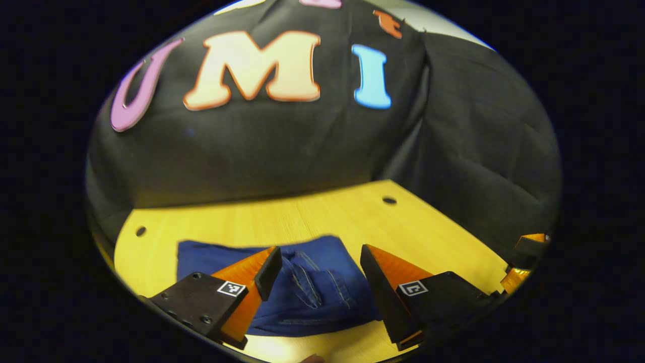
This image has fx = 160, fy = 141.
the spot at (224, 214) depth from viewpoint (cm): 39.9
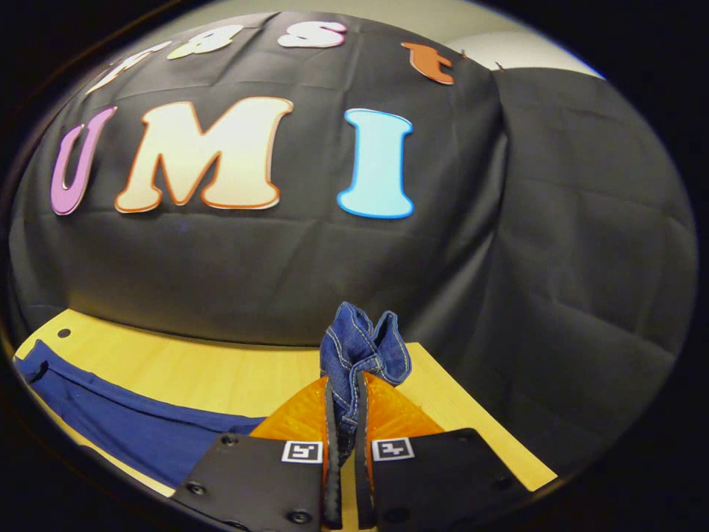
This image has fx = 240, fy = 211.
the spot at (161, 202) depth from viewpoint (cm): 35.3
